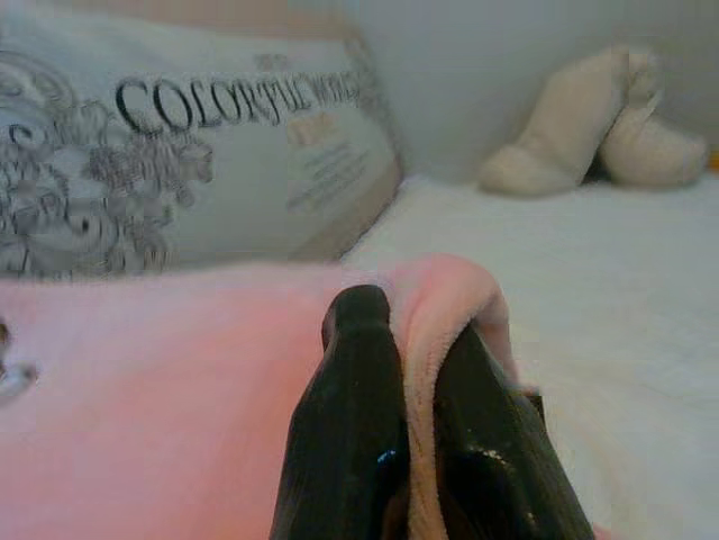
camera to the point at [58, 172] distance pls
The depth is 39 centimetres.
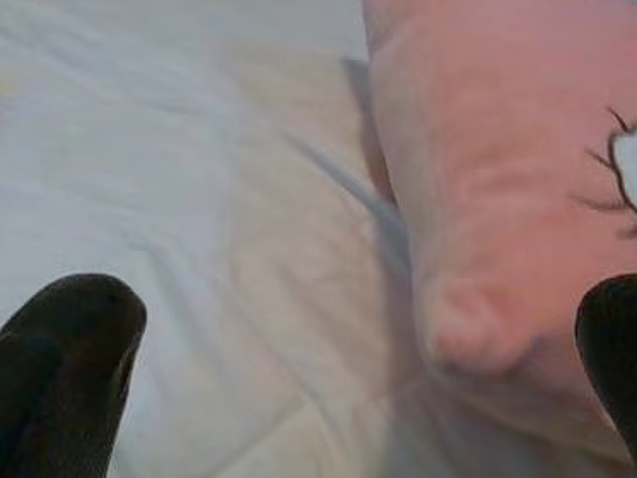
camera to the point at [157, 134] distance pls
The depth is 44 centimetres.
